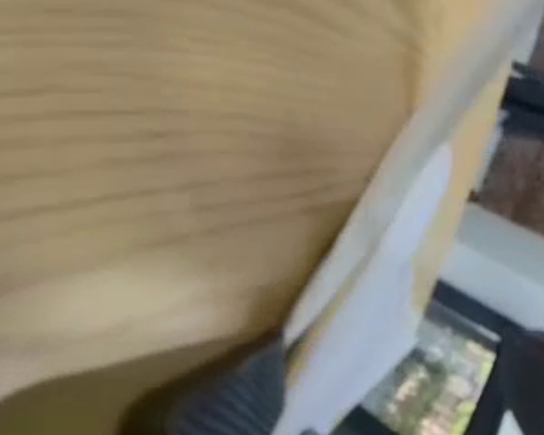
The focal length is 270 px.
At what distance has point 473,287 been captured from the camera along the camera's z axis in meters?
1.128

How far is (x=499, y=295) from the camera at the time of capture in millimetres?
1016

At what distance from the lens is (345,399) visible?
0.362m

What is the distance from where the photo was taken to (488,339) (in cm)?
105.5

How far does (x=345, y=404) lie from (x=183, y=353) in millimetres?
358

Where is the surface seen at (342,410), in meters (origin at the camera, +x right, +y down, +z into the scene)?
(0.084, 0.306, 0.384)

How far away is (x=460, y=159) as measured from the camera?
0.859 feet

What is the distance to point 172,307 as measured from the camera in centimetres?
12.2

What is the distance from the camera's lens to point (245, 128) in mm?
104

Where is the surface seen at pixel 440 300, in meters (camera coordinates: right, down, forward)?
(0.882, 0.488, 1.276)

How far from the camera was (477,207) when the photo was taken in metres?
1.929

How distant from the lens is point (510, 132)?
5.220 ft

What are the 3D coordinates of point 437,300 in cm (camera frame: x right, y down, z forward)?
(86.7, 48.9, 129.2)

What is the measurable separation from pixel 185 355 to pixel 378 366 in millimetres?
374
